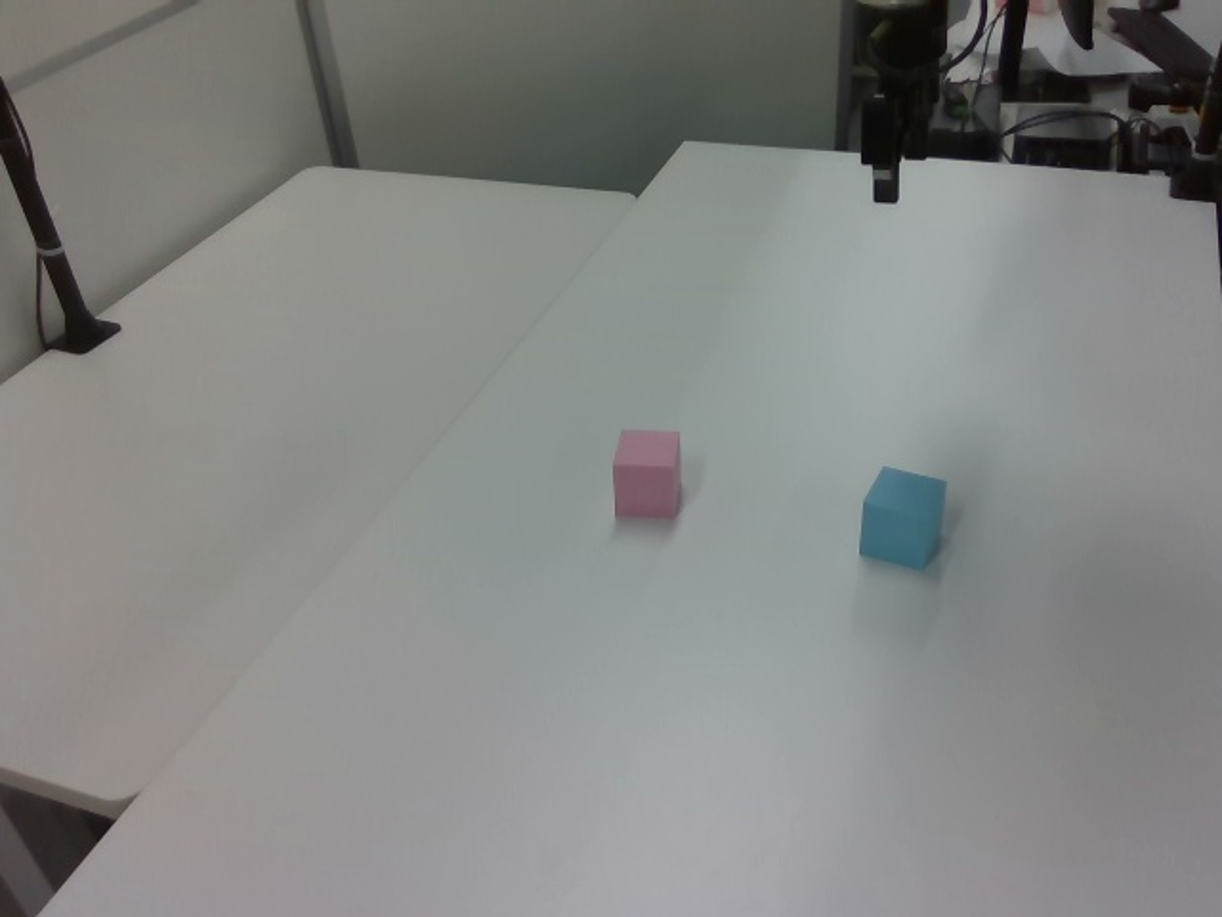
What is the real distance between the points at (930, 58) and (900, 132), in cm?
6.4
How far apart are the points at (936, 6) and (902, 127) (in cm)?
9.9
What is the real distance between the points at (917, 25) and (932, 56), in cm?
3.3
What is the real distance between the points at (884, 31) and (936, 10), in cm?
4.4
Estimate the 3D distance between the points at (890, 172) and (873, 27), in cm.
12.2
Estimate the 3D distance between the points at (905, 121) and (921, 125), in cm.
8.7
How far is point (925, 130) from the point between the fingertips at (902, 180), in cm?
5.4
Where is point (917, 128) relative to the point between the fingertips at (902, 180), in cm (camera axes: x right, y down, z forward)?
1.7, -5.0, 1.0
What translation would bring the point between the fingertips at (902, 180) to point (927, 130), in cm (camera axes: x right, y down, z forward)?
2.5, -4.8, 0.6
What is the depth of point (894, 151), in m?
1.01
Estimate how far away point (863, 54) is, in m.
0.99
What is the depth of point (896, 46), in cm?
96.8
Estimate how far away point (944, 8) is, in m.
0.96
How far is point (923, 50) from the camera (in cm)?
97.0
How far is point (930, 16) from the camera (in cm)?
95.5
